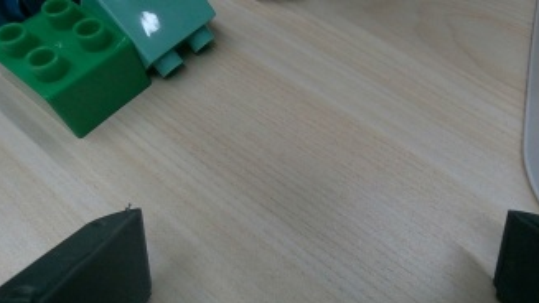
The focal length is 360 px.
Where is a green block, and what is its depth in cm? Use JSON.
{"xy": [68, 53], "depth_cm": 10.9}
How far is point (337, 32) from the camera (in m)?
0.142
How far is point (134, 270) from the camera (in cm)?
7.5
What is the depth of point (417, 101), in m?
0.126
